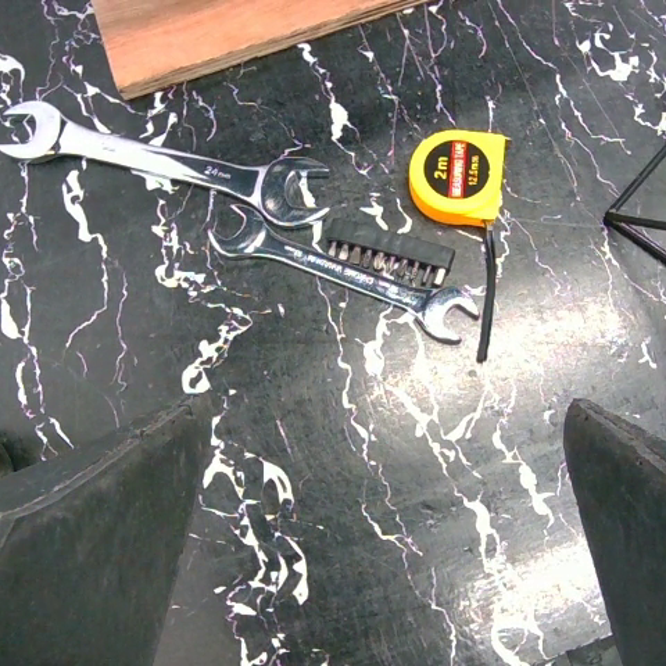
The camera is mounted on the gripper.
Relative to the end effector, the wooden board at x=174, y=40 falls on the left.
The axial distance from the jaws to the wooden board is 32.6 cm.
